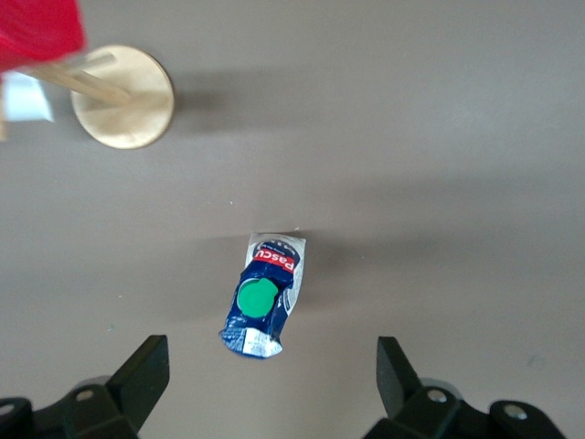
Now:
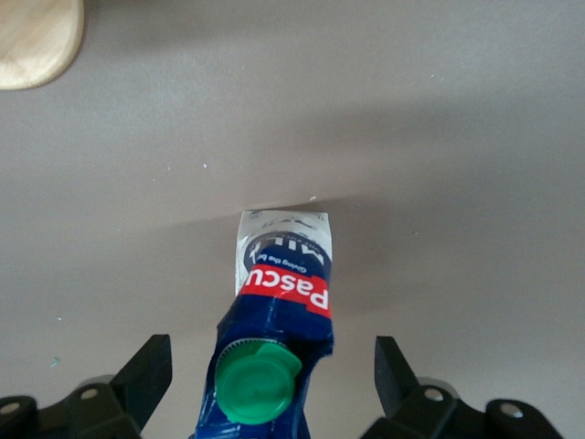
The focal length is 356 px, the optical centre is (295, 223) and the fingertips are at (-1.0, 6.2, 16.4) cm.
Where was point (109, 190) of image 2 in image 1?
[168, 213]
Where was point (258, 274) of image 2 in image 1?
[260, 255]
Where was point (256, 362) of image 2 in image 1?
[257, 287]
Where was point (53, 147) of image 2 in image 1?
[139, 183]
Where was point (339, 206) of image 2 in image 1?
[313, 235]
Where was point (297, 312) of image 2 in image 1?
[277, 270]
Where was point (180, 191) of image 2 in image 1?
[213, 217]
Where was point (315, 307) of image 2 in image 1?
[286, 268]
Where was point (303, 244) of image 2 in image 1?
[285, 245]
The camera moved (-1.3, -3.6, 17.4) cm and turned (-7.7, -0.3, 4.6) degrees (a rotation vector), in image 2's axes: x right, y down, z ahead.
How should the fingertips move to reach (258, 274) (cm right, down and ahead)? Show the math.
Same point in image 1: (260, 255)
Lens distortion: small
Without the rotation = (260, 255) rotated by (7.7, 0.3, -4.6) degrees = (263, 210)
Shift in y = 210 - 274 = -64 px
Pixels from centre = 210 - 223 = -13 px
Depth = (focal length * move down - pixels from centre * move ahead) / shift = (356 * (-3.6) - (-13) * 17.4) / (-64) = (-1281.6 - (-226.2)) / (-64) = -1055.4 / (-64) = 16.5 cm
Right of the camera = (x - centre x) * depth / focal length = (258 - 295) * 16.5 / 356 = -1.7 cm
Down from the camera = (y - centre y) * depth / focal length = (274 - 223) * 16.5 / 356 = 2.4 cm
From the fingertips = (right, down, depth) - fingertips = (-1.7, 2.4, 16.5) - (-1.0, 6.2, 16.4) = (-0.7, -3.8, 0.1) cm
Between the fingers? no
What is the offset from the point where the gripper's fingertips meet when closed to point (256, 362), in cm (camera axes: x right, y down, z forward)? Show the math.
Same point in image 1: (257, 287)
Lens distortion: small
Without the rotation = (257, 287) rotated by (7.7, 0.3, -4.6) degrees = (263, 241)
Shift in y = 241 - 362 = -121 px
Pixels from centre = 241 - 223 = 18 px
Depth = (focal length * move down - pixels from centre * move ahead) / shift = (356 * (-3.6) - 18 * 17.4) / (-121) = (-1281.6 - 313.2) / (-121) = -1594.8 / (-121) = 13.2 cm
Right of the camera = (x - centre x) * depth / focal length = (256 - 295) * 13.2 / 356 = -1.4 cm
Down from the camera = (y - centre y) * depth / focal length = (362 - 223) * 13.2 / 356 = 5.2 cm
From the fingertips = (right, down, depth) - fingertips = (-1.4, 5.2, 13.2) - (-1.0, 6.2, 16.4) = (-0.4, -1.0, -3.2) cm
Between the fingers? maybe
